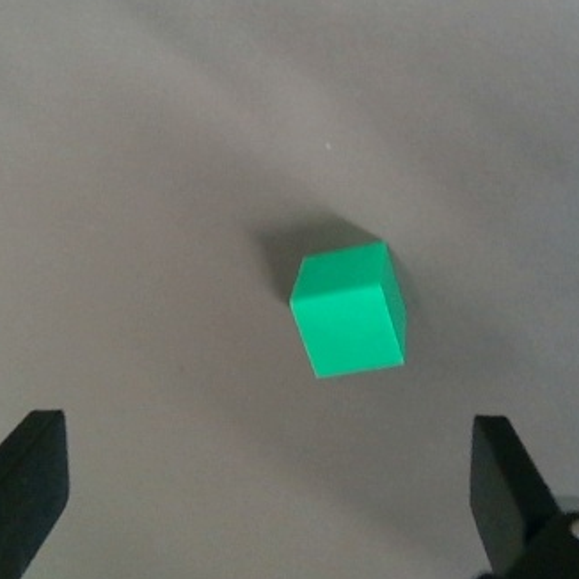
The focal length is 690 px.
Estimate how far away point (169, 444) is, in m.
0.321
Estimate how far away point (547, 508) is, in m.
0.116
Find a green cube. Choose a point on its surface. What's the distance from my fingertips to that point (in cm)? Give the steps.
Where the fingertips would meet: pixel (269, 457), depth ≈ 16.4 cm
Green cube: pixel (347, 309), depth ≈ 24.2 cm
Ahead = object depth − fingertip depth = 24.2 − 16.4 = 7.8 cm
Right of the fingertips ≈ 2.2 cm
Down from the fingertips ≈ -2.3 cm
Straight-line distance = √(ahead² + right² + down²) = √(7.8² + 2.2² + (-2.3)²) = 8.4 cm
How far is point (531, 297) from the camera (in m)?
0.269
